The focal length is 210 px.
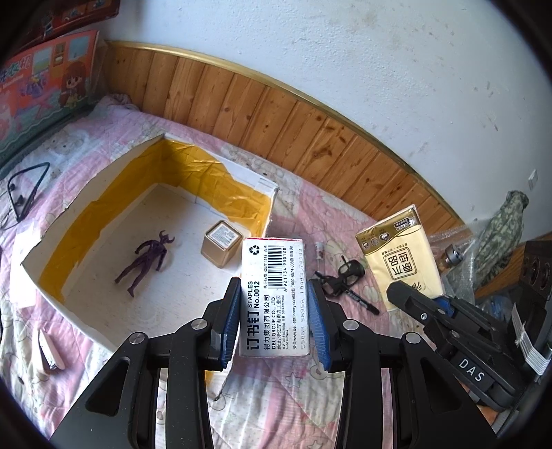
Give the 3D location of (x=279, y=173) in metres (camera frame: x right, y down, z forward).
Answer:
(0.017, -0.157, 0.591)

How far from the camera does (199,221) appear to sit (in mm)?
373

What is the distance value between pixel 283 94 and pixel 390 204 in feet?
1.634

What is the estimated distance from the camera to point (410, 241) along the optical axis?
0.427 ft

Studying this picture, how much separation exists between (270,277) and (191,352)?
0.204 ft

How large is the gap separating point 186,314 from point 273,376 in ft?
0.503

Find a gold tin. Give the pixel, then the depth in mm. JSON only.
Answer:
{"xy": [220, 243], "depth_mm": 305}

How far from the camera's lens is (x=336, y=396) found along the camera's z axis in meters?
0.258

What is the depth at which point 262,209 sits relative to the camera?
1.208 ft

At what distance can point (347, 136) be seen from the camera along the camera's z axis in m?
0.529

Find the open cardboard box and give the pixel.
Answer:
[86, 190]

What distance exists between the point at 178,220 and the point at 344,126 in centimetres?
47.5

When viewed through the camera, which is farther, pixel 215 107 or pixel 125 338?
pixel 215 107

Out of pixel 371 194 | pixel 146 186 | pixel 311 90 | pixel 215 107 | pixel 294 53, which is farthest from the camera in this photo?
pixel 371 194

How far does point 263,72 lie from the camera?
0.442 meters

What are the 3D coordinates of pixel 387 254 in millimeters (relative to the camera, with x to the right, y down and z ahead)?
(87, 19, 144)

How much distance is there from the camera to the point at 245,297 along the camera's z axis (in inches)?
4.29

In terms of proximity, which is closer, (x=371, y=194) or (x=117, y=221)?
(x=117, y=221)

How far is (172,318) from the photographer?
0.249m
